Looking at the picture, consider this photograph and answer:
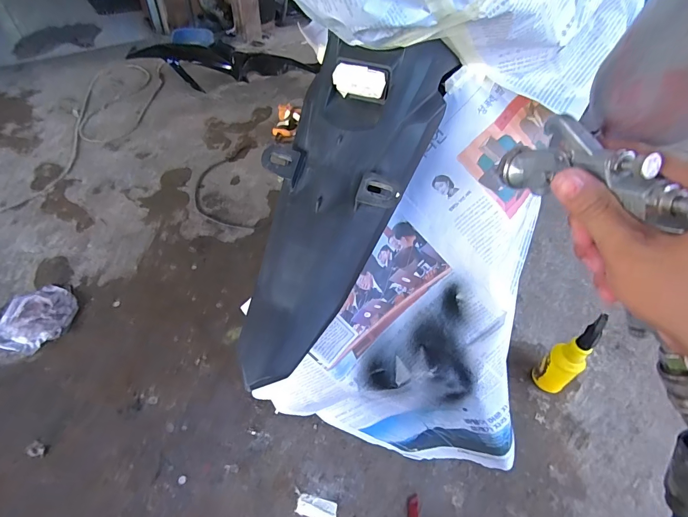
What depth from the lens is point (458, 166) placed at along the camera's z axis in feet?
1.60

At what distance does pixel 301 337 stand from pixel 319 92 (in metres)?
0.27

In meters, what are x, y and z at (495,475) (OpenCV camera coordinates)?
(0.325, 0.462, 0.781)

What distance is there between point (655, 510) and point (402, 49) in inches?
40.01

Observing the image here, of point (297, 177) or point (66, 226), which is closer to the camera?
point (297, 177)

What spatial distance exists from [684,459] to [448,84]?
42.5 centimetres

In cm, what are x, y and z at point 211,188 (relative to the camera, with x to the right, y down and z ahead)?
(-53.3, -28.3, 147.2)

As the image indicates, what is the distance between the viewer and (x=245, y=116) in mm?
1945

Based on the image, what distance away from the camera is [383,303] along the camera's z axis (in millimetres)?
532

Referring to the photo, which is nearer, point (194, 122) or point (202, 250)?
point (202, 250)

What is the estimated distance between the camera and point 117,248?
1.21 m

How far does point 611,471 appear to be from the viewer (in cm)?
81.0

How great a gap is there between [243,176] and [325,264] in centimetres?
128.0

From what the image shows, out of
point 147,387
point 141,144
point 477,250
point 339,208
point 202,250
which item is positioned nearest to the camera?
point 339,208

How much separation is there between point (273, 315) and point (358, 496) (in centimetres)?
55.2

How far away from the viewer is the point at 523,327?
41.92 inches

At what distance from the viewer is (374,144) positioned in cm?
38.6

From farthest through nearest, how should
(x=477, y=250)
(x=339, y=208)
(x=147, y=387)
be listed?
(x=147, y=387) > (x=477, y=250) > (x=339, y=208)

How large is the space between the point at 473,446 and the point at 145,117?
206.5cm

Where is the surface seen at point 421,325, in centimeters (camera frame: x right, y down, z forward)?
(11.4, 9.8, 53.6)

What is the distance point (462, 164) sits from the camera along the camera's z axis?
1.586 ft

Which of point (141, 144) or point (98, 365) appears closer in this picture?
point (98, 365)

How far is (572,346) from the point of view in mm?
823
